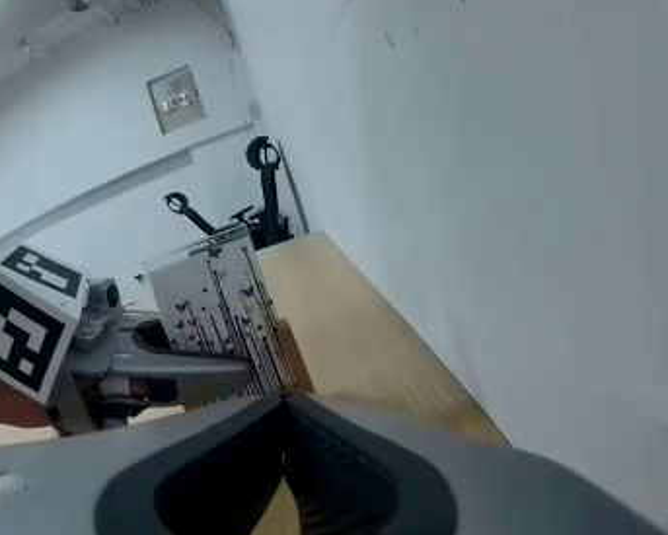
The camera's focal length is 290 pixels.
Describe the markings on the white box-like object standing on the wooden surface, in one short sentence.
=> It has dark butterflies and thin vertical lines on a white background.
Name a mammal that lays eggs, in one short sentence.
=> The platypus is a mammal that lays eggs.
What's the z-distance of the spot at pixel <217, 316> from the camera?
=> I'd say 0.20 metres.
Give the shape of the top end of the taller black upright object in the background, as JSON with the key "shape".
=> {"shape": "ring"}
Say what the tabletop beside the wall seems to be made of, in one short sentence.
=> The tabletop seems to be made of light-coloured wood.
